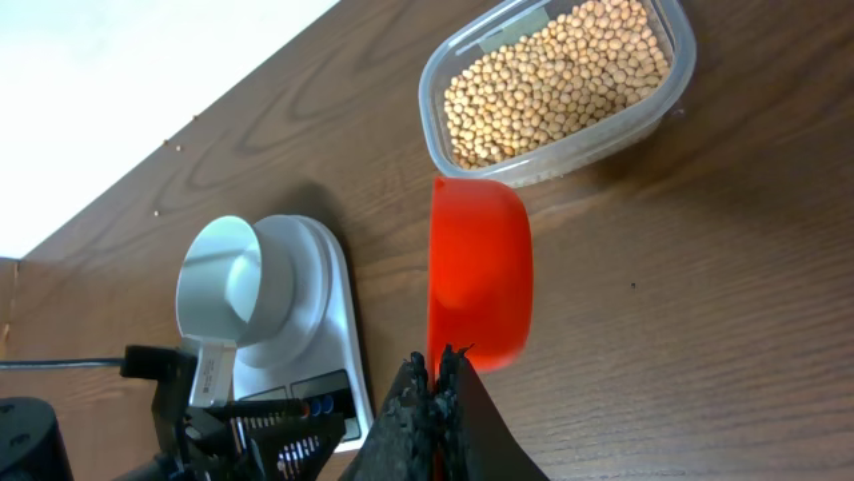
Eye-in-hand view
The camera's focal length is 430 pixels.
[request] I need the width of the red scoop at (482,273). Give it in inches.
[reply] around 1.1in
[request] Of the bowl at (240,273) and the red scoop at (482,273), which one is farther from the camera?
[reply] the bowl
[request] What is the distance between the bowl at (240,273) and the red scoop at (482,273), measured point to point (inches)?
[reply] around 14.1in
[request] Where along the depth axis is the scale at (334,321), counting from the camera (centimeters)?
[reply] around 36.7cm
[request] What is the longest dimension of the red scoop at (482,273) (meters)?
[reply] around 0.053m
